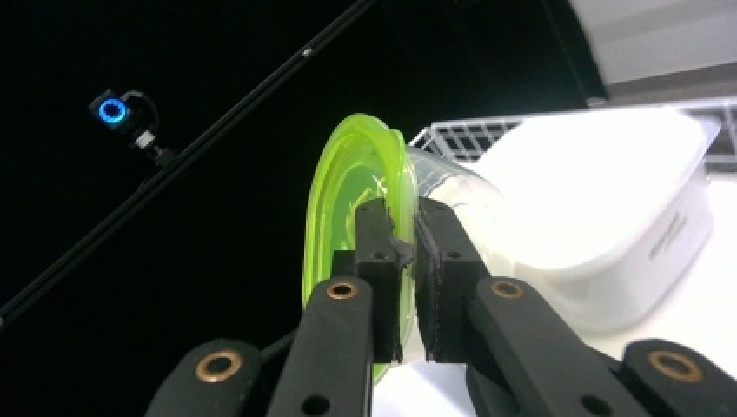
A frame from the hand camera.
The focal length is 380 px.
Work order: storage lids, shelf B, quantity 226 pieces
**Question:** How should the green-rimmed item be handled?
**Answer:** Grip the rim gently and keep it steady

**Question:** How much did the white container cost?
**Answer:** Can't tell from the photo

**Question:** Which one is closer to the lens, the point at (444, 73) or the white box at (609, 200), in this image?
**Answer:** white box at (609, 200)

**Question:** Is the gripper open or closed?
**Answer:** Nearly closed, pinching a rim

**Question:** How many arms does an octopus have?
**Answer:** Eight arms

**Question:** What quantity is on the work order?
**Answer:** The work order lists 226 pieces.

